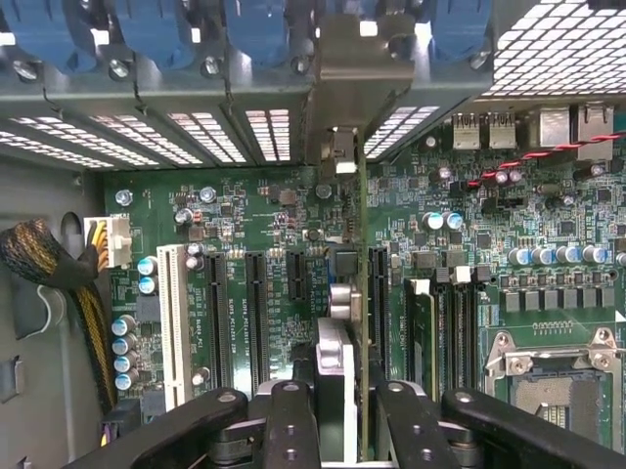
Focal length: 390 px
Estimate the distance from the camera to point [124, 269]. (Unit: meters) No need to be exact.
0.19 m.

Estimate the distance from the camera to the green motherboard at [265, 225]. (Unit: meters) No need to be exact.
0.20 m.

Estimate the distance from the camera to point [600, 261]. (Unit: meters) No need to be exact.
0.20 m.

